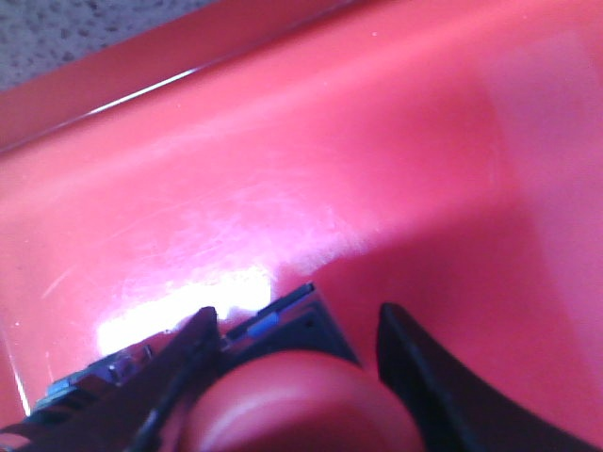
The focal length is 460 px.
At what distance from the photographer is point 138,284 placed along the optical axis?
0.173m

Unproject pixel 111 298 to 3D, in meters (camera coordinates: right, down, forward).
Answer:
(-0.070, 0.031, 0.174)

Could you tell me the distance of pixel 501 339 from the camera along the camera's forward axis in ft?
0.506

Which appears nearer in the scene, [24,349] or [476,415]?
[476,415]

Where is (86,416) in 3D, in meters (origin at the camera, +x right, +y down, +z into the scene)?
(-0.031, 0.030, 0.069)

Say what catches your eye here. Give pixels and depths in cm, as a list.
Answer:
- red mushroom cap (301, 406): 7.1 cm

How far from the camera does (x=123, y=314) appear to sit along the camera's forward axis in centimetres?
17.4

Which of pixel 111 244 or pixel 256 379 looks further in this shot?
pixel 111 244

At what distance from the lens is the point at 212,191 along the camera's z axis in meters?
0.170

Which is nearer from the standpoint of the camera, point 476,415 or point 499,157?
point 476,415

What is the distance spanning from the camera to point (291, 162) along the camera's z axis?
16.6 centimetres

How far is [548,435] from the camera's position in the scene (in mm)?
62

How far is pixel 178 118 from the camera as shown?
172 mm

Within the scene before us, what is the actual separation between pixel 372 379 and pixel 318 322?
0.023 metres

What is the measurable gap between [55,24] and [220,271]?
0.093 meters

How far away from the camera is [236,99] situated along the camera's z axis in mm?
169
